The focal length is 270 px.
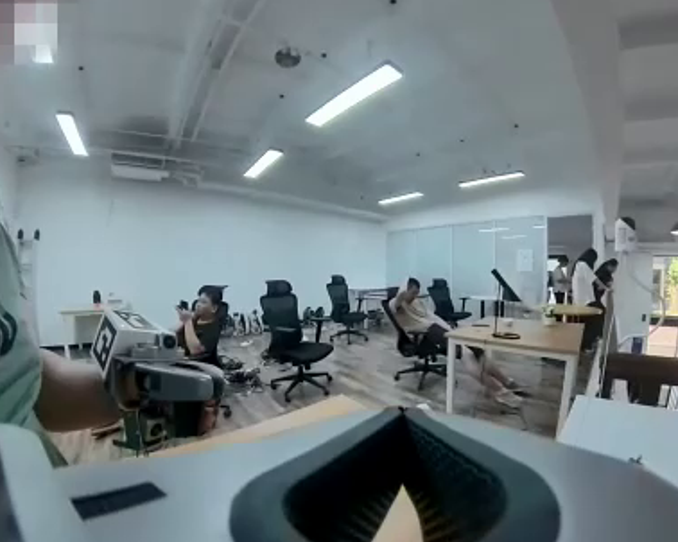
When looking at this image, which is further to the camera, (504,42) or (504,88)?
(504,88)

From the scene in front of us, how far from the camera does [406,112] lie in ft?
12.14

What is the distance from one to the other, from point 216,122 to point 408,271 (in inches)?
200.96

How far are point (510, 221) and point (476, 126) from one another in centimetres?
209.2

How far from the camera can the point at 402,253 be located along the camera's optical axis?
6.77 metres

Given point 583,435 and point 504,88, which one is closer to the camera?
point 583,435

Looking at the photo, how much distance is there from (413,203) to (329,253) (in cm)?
246.8

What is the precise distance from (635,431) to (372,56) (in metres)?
3.61

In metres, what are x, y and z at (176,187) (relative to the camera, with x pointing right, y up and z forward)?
(-3.088, 1.537, 4.878)

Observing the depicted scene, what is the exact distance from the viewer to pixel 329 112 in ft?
8.19

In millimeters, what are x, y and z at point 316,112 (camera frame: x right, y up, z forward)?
(-272, 1541, 2499)

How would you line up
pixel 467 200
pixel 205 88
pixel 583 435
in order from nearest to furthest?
pixel 583 435
pixel 205 88
pixel 467 200

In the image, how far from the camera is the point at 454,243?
5680 millimetres

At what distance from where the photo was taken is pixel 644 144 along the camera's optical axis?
2.41 m

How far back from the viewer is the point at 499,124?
3573 mm

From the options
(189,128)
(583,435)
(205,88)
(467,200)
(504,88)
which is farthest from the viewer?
(467,200)

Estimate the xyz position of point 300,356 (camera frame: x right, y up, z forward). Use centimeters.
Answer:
(-40.6, -85.0, 271.0)

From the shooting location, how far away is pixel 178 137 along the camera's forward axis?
3830mm

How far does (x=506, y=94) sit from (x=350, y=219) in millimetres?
4493

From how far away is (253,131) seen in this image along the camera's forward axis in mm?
4532

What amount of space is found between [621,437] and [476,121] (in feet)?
15.23

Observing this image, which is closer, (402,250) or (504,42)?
(504,42)

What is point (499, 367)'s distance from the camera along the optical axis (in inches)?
118.77
